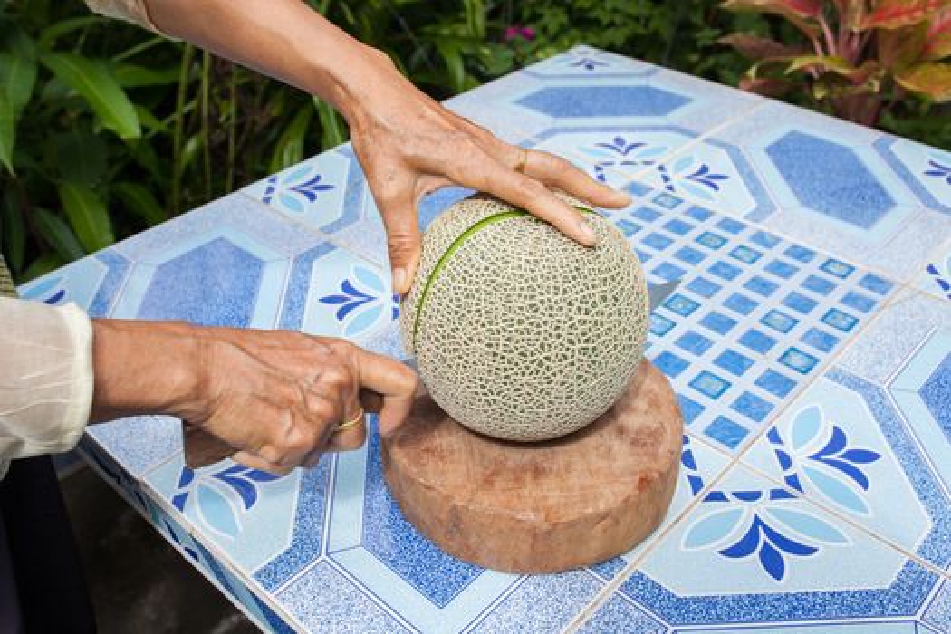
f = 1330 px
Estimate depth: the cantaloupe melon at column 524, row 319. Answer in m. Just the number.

0.79

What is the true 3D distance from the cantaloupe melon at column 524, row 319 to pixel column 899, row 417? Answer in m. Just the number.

0.33

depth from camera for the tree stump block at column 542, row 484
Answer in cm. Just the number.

83

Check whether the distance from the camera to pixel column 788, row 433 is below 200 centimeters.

yes

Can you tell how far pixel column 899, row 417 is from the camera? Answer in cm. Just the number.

96

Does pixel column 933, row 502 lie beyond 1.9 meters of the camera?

no

